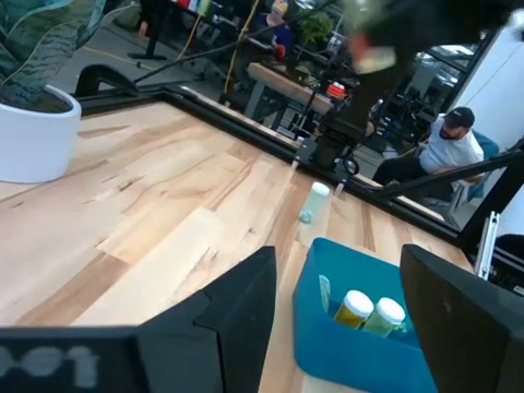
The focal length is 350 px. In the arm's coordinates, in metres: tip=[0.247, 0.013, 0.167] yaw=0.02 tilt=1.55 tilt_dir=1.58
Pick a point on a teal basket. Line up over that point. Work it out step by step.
Teal basket: at (371, 364)
Where the gripper would land: below the picture
Gap right in the picture ≈ 0.120 m
Gap up in the picture ≈ 0.140 m
Picture right, in the arm's axes = (cos(yaw), sin(yaw)) = (cos(0.02), sin(0.02)) = (1.000, 0.020)
Picture up, in the arm's axes = (-sin(yaw), cos(yaw)) = (-0.020, 1.000)
Move = gap right * picture right + gap up * picture up = 0.120 * (1.000, 0.020) + 0.140 * (-0.020, 1.000) = (0.117, 0.142) m
New position = tip + move = (0.247, 0.013) + (0.117, 0.142) = (0.364, 0.155) m
Length of the move = sqrt(0.117^2 + 0.142^2) = 0.184 m
Lined up to begin with (within 0.02 m)? 0.184 >= 0.02, so no
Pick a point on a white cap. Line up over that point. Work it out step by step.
White cap: at (357, 301)
Where the gripper would land: below the picture
Gap right in the picture ≈ 0.091 m
Gap up in the picture ≈ 0.171 m
Picture right, in the arm's axes = (cos(yaw), sin(yaw)) = (cos(0.02), sin(0.02)) = (1.000, 0.020)
Picture up, in the arm's axes = (-sin(yaw), cos(yaw)) = (-0.020, 1.000)
Move = gap right * picture right + gap up * picture up = 0.091 * (1.000, 0.020) + 0.171 * (-0.020, 1.000) = (0.088, 0.173) m
New position = tip + move = (0.247, 0.013) + (0.088, 0.173) = (0.335, 0.186) m
Length of the move = sqrt(0.088^2 + 0.173^2) = 0.194 m
Lined up to begin with (within 0.02 m)? 0.194 >= 0.02, so no
